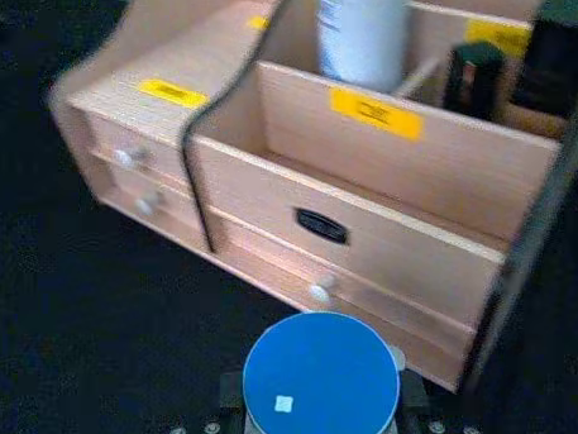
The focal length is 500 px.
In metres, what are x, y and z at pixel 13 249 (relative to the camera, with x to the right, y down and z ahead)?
(-0.187, 0.022, 0.338)

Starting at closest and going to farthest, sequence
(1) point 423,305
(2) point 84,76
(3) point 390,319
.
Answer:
(1) point 423,305, (3) point 390,319, (2) point 84,76

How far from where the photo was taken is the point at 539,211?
185 millimetres

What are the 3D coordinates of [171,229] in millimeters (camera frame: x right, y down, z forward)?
(-77, 9, 330)

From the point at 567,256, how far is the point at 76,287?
0.296 meters

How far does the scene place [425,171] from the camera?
0.818 feet

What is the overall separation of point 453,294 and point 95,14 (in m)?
0.596

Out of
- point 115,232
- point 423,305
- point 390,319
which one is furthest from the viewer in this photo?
point 115,232

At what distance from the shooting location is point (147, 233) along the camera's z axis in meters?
0.338

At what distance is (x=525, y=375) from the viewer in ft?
0.780

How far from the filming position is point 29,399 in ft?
0.842

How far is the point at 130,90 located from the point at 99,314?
137 mm

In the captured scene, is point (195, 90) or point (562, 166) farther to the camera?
point (195, 90)

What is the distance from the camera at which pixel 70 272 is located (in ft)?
1.043

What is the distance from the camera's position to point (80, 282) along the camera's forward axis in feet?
1.020

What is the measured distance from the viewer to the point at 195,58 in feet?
1.098

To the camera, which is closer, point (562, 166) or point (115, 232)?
point (562, 166)

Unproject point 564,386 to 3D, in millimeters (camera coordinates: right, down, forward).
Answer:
(132, 81, 231)

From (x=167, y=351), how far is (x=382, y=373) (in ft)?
0.532

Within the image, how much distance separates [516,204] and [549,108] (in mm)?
44

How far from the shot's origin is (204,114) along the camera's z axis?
0.850 feet

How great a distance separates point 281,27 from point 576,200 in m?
0.216
